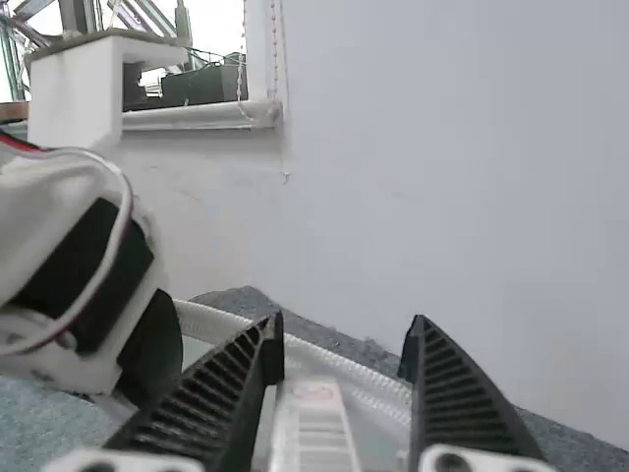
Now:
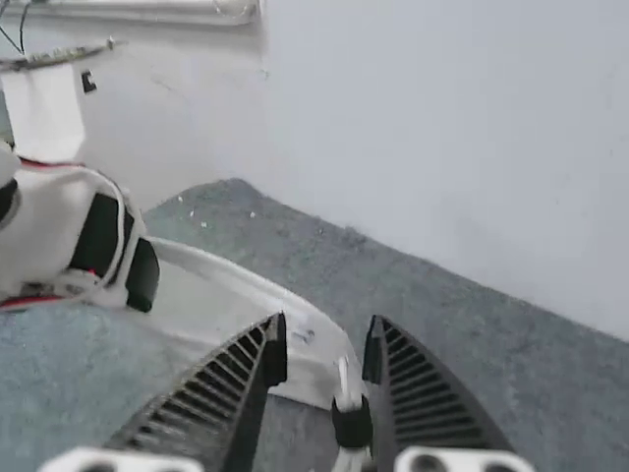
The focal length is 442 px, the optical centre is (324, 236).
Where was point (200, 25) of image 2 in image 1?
[227, 133]
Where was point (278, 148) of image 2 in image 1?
[294, 252]
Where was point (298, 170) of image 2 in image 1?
[314, 275]
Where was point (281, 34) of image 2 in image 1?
[303, 137]
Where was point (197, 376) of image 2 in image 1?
on the gripper
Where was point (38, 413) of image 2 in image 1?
out of view
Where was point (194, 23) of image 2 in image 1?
[220, 131]
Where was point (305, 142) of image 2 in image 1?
[323, 244]
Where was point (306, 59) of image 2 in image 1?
[327, 159]
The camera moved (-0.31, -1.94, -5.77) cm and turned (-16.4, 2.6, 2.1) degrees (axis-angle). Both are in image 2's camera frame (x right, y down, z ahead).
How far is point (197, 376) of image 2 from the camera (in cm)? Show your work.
Same point in image 1: it moves with the camera, so can't triangulate
Depth ≈ 9.8 cm
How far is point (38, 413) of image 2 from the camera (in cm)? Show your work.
Same point in image 1: out of view, so can't triangulate
Depth ≈ 37.0 cm
